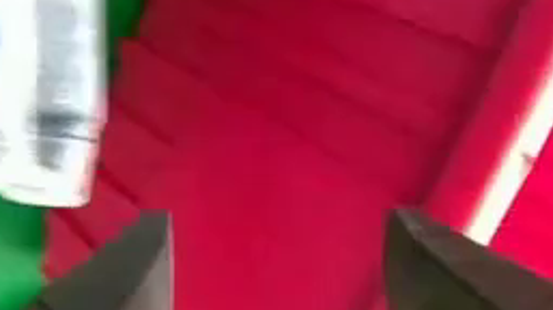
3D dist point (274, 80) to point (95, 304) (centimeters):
21
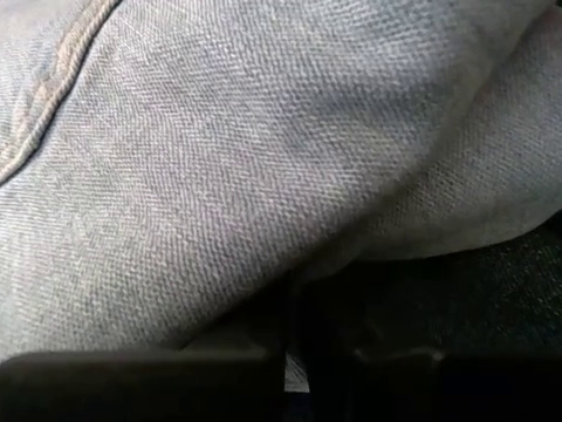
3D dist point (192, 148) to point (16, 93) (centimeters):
5
